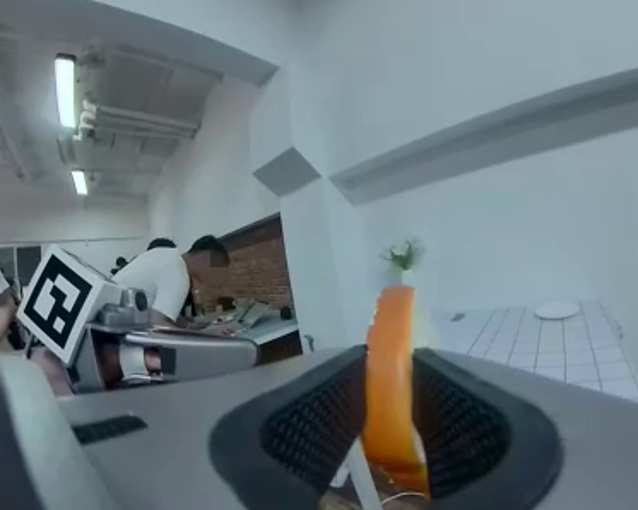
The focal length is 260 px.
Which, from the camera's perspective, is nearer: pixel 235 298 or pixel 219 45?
pixel 219 45

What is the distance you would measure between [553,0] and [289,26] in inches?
52.20

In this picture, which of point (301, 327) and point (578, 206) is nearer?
point (578, 206)

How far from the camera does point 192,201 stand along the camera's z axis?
2.686 metres

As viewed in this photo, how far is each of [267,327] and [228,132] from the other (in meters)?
1.512

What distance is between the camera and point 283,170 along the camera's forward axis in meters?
1.185

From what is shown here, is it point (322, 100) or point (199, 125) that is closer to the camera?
point (322, 100)

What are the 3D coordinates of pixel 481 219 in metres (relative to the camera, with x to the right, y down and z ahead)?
(0.578, -0.116, 0.796)

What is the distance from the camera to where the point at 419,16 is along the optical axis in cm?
68.6

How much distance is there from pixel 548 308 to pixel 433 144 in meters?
0.729

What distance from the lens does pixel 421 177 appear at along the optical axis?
3.098 feet

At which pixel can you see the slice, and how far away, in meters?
(392, 389), 0.106 meters

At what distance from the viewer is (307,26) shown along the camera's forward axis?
1.148 m

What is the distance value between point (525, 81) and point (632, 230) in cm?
58.7

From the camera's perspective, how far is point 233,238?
7.443ft

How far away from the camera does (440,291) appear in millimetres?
965

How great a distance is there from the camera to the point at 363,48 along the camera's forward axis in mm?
900

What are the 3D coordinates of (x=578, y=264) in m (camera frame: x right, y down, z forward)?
(0.816, 0.064, 0.565)
